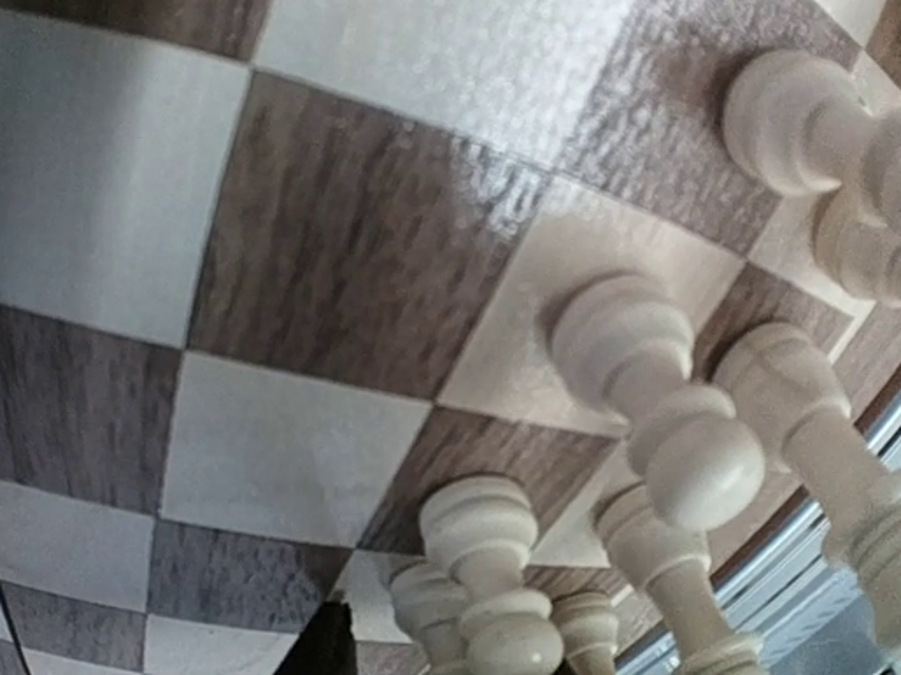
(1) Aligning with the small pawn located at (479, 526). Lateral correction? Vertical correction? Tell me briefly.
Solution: 0.3 inches right and 1.3 inches up, roughly.
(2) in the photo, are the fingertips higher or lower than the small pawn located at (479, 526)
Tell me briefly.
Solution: In the photo, the fingertips appear lower than the small pawn located at (479, 526).
